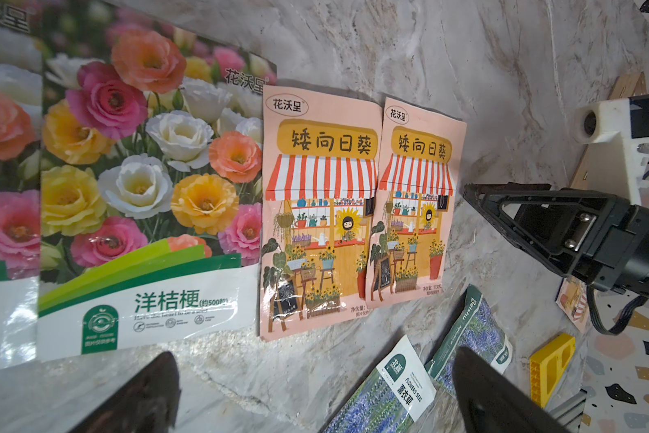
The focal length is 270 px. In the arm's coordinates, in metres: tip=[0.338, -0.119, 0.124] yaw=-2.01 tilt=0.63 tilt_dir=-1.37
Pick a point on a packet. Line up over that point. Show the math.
Packet: pixel (388, 404)
Spot straight below the gripper: (237, 271)
Gap right in the image ~ 0.151 m
Gap up in the image ~ -0.161 m
Image right, in the arm's axes = (cos(yaw), sin(yaw)) = (cos(-2.01), sin(-2.01)) = (-0.425, -0.905)
Image up, in the arm's axes = (-sin(yaw), cos(yaw)) = (0.905, -0.425)
Move = gap right * image right + gap up * image up = 0.151 * (-0.425, -0.905) + (-0.161) * (0.905, -0.425) = (-0.210, -0.068) m
New position = tip + move = (0.338, -0.119) + (-0.210, -0.068) = (0.128, -0.187) m
Distance to move = sqrt((-0.210)**2 + (-0.068)**2) = 0.221 m
Lined up already (within 0.02 m)? 0.221 >= 0.02, so no
